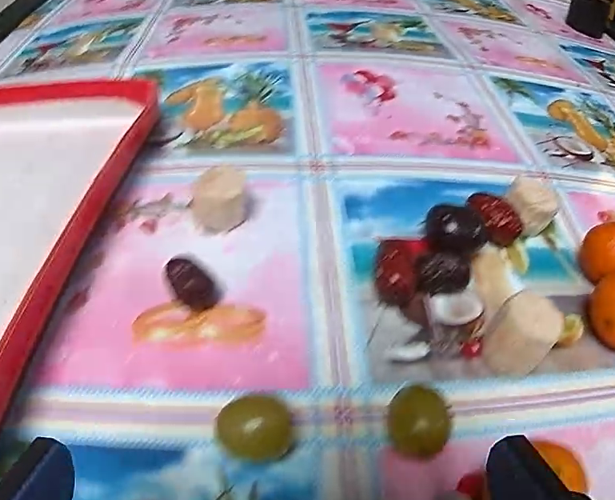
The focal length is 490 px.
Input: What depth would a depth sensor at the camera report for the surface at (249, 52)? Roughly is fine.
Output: 387 millimetres
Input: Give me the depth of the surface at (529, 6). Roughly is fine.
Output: 593 millimetres
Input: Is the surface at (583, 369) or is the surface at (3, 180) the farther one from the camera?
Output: the surface at (3, 180)
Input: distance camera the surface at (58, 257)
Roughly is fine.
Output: 184 millimetres
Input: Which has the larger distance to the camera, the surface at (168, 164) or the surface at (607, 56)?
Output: the surface at (607, 56)
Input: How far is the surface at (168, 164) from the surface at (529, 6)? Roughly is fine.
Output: 593 millimetres
